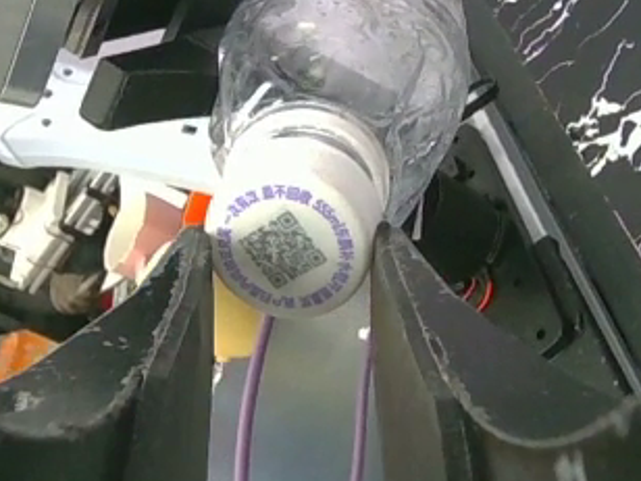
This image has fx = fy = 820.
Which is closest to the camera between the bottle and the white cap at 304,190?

The white cap.

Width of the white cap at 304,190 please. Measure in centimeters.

Approximately 2.7cm.

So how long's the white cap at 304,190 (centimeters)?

Approximately 3.8cm.

